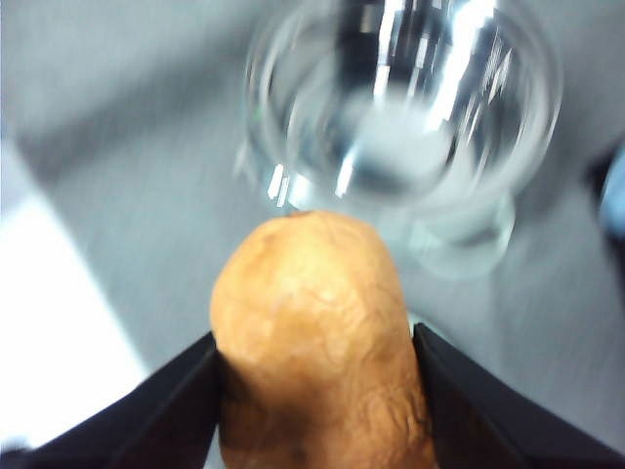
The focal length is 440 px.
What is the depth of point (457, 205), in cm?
30.9
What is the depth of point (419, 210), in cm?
30.7
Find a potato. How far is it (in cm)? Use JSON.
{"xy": [317, 342], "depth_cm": 9.5}
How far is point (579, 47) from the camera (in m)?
0.479
